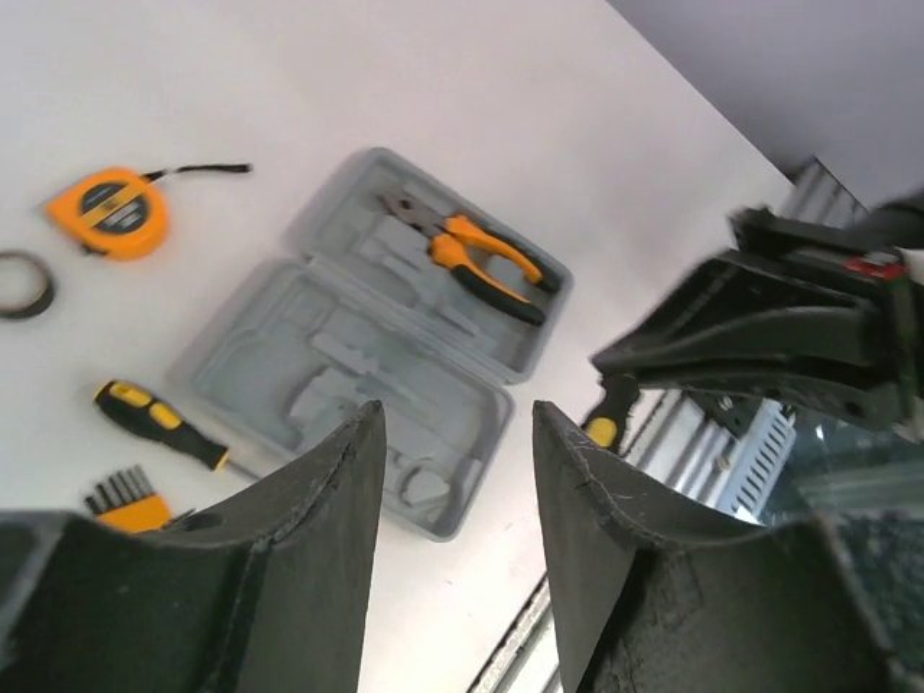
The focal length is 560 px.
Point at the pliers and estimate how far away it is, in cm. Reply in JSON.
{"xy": [452, 253], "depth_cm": 44.2}
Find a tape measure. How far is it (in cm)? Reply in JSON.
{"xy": [110, 212], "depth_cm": 36.5}
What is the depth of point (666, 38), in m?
0.70
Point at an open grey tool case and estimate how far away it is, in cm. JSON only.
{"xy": [296, 348], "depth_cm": 39.3}
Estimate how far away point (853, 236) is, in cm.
21.0
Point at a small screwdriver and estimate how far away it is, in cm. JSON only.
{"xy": [160, 428], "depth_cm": 33.4}
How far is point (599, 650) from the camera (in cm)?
7.7
